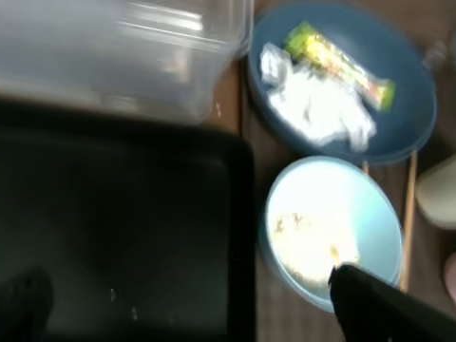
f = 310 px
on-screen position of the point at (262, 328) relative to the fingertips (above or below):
below
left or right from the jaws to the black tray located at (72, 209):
left
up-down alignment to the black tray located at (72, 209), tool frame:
7 cm down
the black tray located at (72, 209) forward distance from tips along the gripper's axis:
15 cm
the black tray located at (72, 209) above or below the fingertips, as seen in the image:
above
